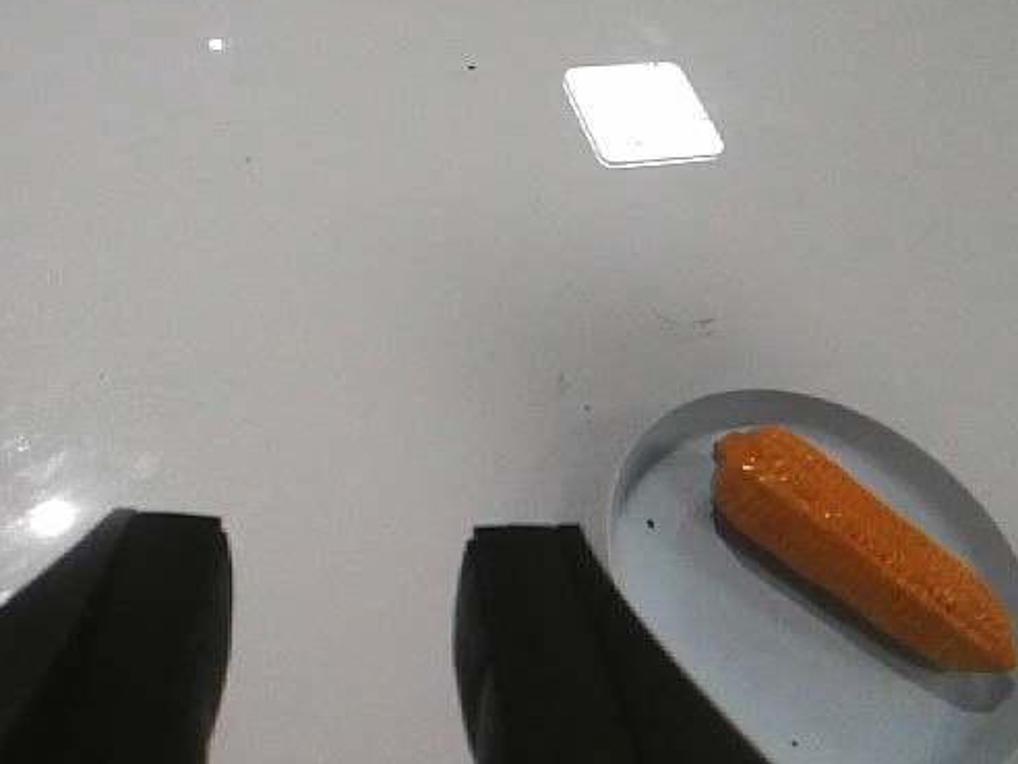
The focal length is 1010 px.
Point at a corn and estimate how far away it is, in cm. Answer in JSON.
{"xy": [787, 495], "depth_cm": 42.8}
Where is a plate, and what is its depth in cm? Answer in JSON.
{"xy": [870, 727], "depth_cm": 41.2}
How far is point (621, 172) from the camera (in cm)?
59.8
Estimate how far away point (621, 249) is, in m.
0.56
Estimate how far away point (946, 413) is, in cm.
51.5
